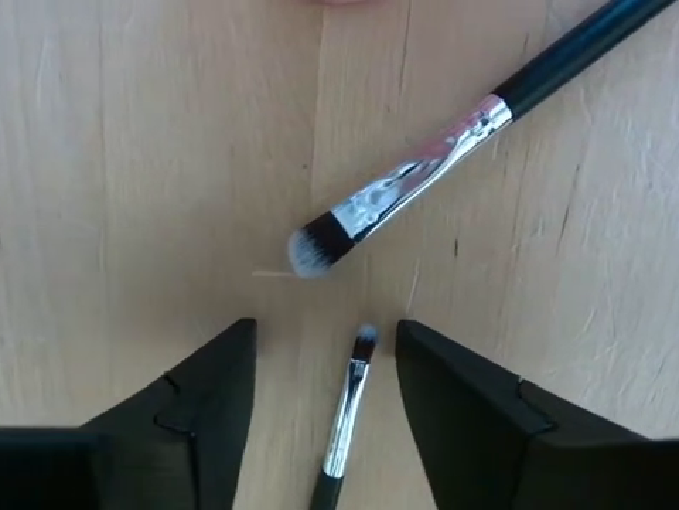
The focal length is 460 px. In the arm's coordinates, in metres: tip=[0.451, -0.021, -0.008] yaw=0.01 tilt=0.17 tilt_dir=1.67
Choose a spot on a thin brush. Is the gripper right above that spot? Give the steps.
Thin brush: pixel (321, 242)
Going straight down, the gripper lands at: (325, 339)
Gap right in the picture ≈ -0.002 m
Gap up in the picture ≈ 0.025 m
Picture right, in the arm's axes = (cos(yaw), sin(yaw)) = (cos(0.01), sin(0.01)) = (1.000, 0.010)
Picture up, in the arm's axes = (-sin(yaw), cos(yaw)) = (-0.010, 1.000)
Move = gap right × picture right + gap up × picture up = -0.002 × (1.000, 0.010) + 0.025 × (-0.010, 1.000) = (-0.002, 0.025) m
Goal = tip + move = (0.451, -0.021) + (-0.002, 0.025) = (0.449, 0.004) m
Length of the move = √((-0.002)² + 0.025²) = 0.025 m
Lined up (within 0.02 m)? 0.025 ≥ 0.02, so no
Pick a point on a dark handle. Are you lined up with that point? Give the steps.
Dark handle: pixel (538, 89)
Going straight down, the gripper lands at: (325, 339)
Gap right in the picture ≈ 0.040 m
Gap up in the picture ≈ 0.055 m
Picture right, in the arm's axes = (cos(yaw), sin(yaw)) = (cos(0.01), sin(0.01)) = (1.000, 0.010)
Picture up, in the arm's axes = (-sin(yaw), cos(yaw)) = (-0.010, 1.000)
Move = gap right × picture right + gap up × picture up = 0.040 × (1.000, 0.010) + 0.055 × (-0.010, 1.000) = (0.039, 0.055) m
Goal = tip + move = (0.451, -0.021) + (0.039, 0.055) = (0.490, 0.034) m
Length of the move = √(0.039² + 0.055²) = 0.067 m
Lined up (within 0.02 m)? 0.067 ≥ 0.02, so no
